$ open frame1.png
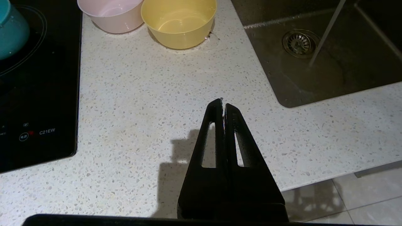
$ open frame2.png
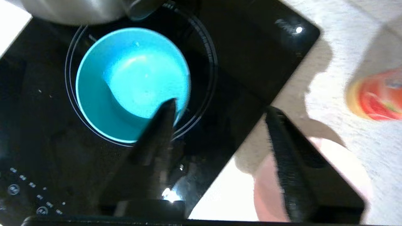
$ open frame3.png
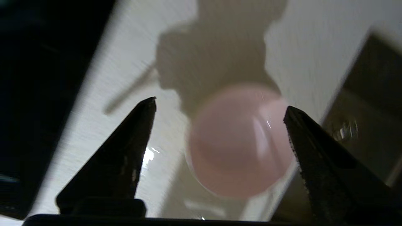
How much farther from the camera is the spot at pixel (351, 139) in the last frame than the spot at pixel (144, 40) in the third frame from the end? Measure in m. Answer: 0.160 m.
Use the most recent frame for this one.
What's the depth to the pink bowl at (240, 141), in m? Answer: 0.272 m.
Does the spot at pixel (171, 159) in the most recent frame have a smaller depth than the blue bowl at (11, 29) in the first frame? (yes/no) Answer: Yes.
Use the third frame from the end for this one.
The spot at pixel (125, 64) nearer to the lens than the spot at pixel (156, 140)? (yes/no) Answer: No.
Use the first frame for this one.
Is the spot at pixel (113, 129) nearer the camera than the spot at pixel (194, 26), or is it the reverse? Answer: The spot at pixel (113, 129).
